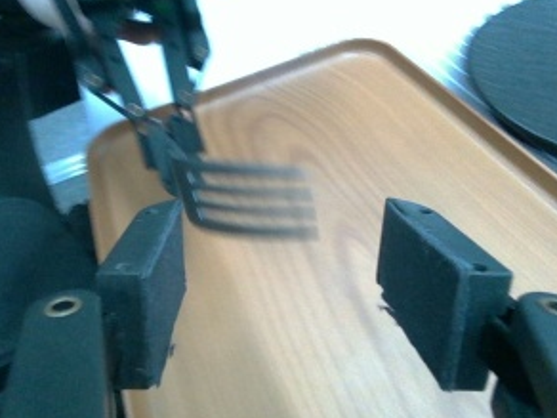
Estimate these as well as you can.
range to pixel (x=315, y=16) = 41.9 cm
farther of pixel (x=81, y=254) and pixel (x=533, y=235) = Pixel (x=81, y=254)
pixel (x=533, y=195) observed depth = 25.5 cm
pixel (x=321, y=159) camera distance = 29.2 cm
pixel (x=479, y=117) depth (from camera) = 28.7 cm
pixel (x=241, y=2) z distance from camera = 45.0 cm
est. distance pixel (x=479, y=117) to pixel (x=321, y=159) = 10.8 cm
